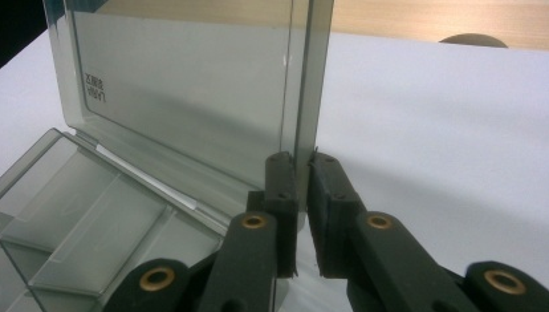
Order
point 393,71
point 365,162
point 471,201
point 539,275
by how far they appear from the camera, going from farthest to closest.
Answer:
1. point 393,71
2. point 365,162
3. point 471,201
4. point 539,275

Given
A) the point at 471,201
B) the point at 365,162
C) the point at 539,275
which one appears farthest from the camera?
the point at 365,162

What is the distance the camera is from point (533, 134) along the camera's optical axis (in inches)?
5.71

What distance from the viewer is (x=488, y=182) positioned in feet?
0.457

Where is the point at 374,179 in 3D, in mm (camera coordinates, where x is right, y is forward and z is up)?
(54, 157, -13)

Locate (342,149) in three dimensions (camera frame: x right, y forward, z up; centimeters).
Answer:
(4.1, 17.3, 0.4)

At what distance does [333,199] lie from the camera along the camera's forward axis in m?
0.075

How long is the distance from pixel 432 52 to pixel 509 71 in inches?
1.73

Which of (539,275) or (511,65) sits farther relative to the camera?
(511,65)

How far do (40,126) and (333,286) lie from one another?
31.9cm

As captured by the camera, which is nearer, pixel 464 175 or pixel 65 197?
pixel 464 175

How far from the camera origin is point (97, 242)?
6.03 inches

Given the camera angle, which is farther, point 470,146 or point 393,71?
point 393,71

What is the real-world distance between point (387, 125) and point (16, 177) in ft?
0.807

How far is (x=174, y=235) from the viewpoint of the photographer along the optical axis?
172 millimetres

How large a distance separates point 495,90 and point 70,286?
10.01 inches

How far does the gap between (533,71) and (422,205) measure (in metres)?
0.105

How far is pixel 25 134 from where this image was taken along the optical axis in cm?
28.7

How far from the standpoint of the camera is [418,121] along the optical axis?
6.61 inches

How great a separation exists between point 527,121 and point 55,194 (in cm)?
26.9

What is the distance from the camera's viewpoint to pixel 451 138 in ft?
0.512

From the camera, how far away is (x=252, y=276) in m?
0.053

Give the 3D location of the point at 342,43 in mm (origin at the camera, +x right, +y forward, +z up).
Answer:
(53, 223, 87)
